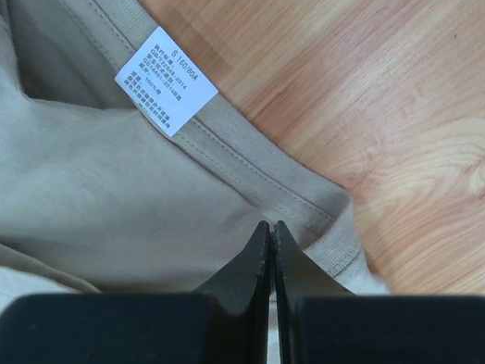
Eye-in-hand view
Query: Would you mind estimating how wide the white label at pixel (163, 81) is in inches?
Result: Around 1.3 in across.
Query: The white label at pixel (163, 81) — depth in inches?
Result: Depth: 5.7 in.
